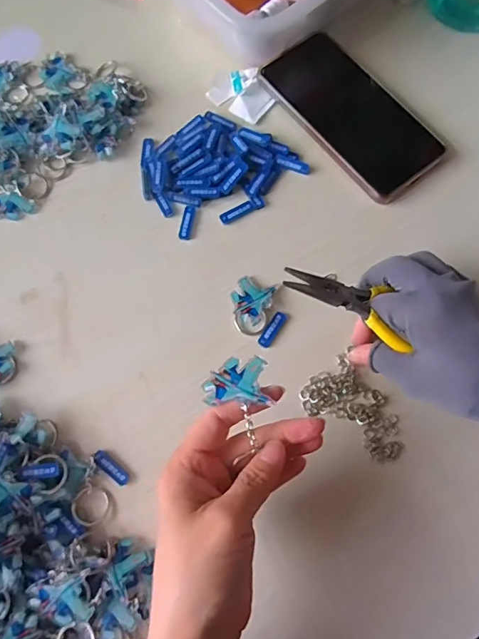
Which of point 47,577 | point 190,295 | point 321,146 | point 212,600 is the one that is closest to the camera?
point 212,600

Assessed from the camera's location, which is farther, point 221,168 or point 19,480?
point 221,168

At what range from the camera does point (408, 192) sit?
373 mm

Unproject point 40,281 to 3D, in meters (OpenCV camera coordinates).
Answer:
(-0.158, -0.030, 0.361)

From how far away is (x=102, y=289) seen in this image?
35.6 cm

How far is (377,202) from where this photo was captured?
1.227 ft

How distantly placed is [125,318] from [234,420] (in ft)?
0.440

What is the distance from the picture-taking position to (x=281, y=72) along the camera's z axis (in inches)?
16.08

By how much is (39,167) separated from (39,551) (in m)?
0.297

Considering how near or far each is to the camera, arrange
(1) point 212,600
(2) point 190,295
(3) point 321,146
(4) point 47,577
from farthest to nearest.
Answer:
(3) point 321,146
(2) point 190,295
(4) point 47,577
(1) point 212,600

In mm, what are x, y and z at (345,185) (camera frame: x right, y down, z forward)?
(87, -110, 381)

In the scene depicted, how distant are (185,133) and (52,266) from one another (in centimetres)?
15.9

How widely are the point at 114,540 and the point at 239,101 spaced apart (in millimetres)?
366

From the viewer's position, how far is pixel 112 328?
345 millimetres

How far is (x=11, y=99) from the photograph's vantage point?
41.0 centimetres

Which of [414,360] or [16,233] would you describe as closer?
[414,360]

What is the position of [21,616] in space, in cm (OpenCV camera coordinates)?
(-13.3, 18.1, 27.2)

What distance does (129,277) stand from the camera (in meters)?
0.358

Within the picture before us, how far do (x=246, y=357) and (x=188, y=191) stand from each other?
0.481 feet

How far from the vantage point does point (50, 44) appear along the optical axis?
443 mm

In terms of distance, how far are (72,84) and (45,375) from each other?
10.48 inches

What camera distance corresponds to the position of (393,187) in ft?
1.219

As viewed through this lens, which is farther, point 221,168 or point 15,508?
point 221,168
